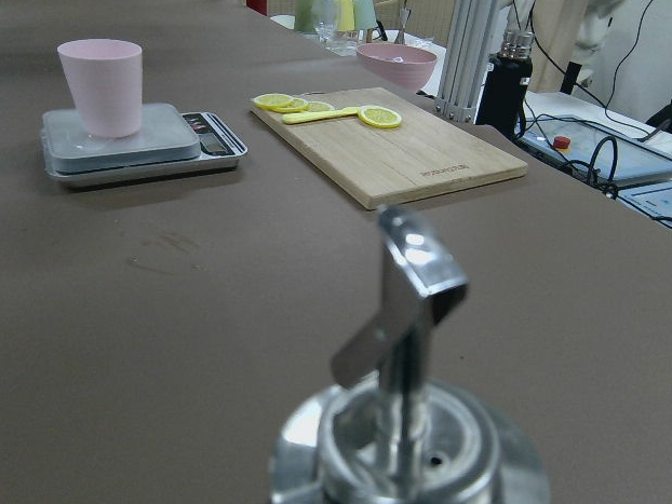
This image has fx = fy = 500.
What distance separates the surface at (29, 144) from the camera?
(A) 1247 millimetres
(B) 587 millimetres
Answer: B
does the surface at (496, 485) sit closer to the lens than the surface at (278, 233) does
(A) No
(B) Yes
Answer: B
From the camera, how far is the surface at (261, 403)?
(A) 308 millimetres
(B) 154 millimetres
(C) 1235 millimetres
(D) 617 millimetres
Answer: A
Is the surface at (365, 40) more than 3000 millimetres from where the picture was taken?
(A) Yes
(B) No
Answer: B
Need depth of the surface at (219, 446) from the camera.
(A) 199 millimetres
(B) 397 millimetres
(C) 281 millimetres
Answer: C
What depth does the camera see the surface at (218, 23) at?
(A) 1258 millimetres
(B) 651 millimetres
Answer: A
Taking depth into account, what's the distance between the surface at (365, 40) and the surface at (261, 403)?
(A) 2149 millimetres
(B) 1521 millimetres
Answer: B
